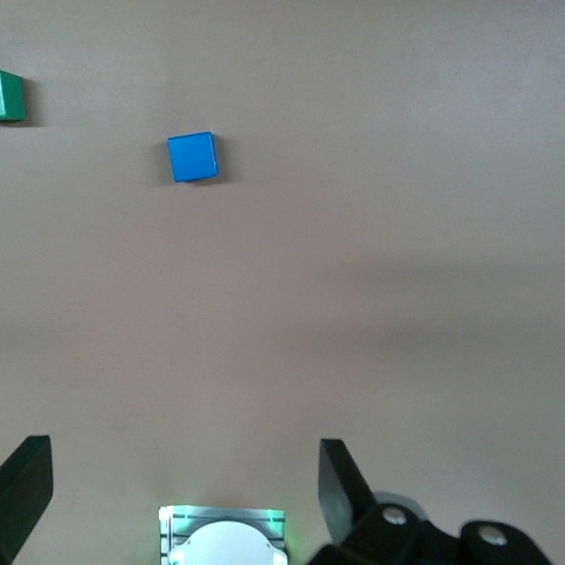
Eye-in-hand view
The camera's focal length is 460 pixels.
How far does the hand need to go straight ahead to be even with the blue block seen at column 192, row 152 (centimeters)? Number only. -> 35.9
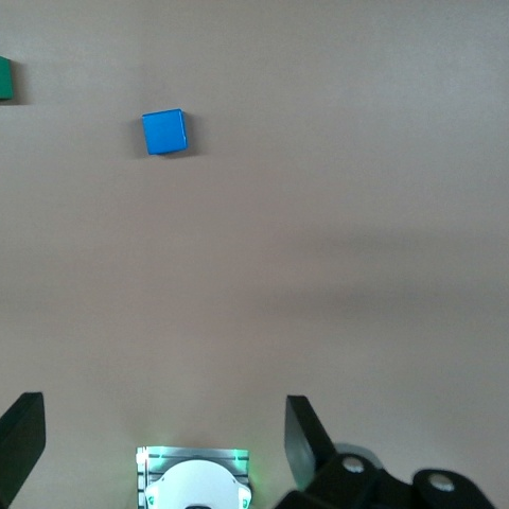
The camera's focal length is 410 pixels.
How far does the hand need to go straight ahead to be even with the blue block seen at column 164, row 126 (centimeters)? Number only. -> 36.0
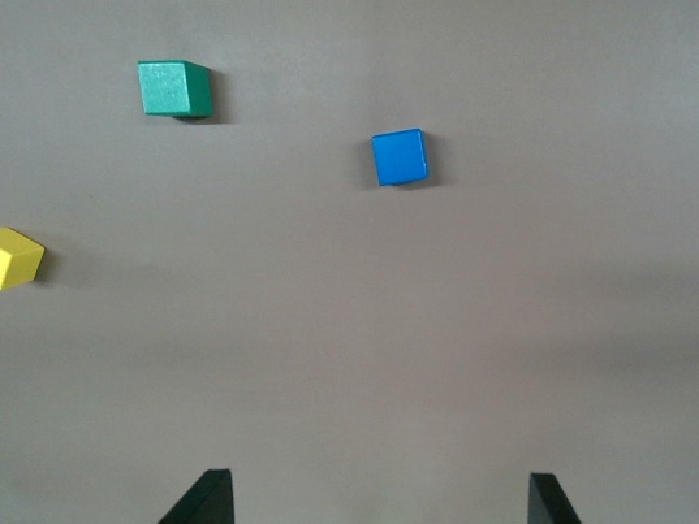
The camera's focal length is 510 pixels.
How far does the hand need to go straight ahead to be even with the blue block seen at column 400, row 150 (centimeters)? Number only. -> 35.0
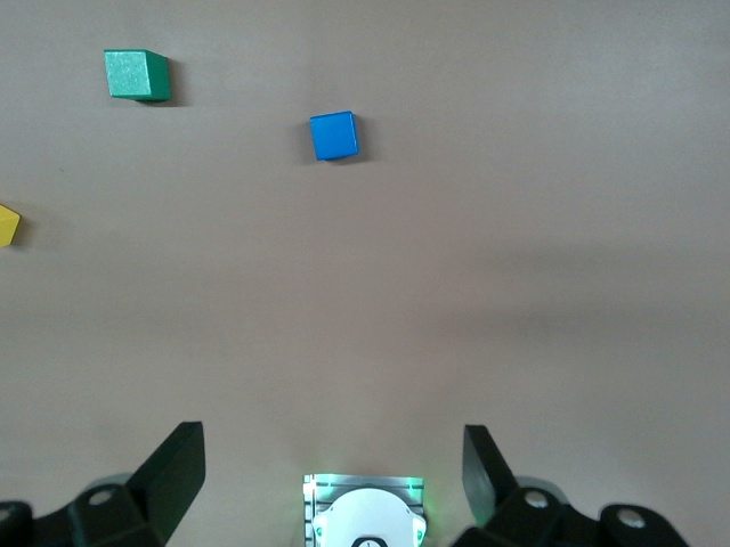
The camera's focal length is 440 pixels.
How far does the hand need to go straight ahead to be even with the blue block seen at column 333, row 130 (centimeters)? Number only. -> 36.1
